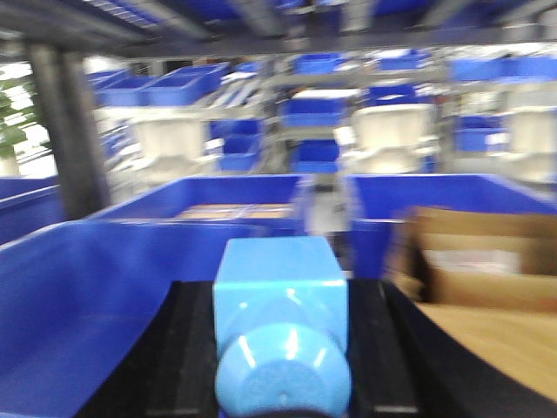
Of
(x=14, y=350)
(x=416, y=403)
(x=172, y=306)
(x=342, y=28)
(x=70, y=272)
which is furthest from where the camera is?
(x=342, y=28)

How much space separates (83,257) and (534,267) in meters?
0.647

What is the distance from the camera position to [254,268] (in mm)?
108

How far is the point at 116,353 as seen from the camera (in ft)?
1.921

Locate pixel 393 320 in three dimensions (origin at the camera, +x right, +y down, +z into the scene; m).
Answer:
(0.027, 0.029, 0.102)

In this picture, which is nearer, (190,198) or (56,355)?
(56,355)

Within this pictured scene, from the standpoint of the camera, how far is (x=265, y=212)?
102.6 cm

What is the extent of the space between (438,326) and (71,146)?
0.868m

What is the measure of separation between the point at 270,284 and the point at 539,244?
0.589 m

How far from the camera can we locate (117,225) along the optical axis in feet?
2.199

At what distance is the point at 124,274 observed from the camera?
0.682 m

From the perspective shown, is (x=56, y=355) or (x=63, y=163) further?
(x=63, y=163)

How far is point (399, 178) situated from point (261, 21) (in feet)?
1.642

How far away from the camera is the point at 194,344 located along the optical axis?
9.2cm

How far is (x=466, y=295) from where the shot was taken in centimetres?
45.3

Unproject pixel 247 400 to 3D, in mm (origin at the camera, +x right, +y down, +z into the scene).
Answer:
(-6, 43, 92)

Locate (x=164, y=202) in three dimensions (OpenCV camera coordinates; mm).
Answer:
(-255, 14, 976)

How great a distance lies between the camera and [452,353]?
0.083 metres

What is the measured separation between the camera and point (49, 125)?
2.653 ft

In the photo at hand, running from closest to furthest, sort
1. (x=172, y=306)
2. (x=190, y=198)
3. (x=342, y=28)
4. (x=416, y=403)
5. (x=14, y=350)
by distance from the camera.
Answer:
(x=416, y=403) → (x=172, y=306) → (x=14, y=350) → (x=342, y=28) → (x=190, y=198)

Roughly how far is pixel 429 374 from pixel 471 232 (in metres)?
0.568

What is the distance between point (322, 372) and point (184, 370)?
28 mm

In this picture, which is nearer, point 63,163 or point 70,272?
point 70,272
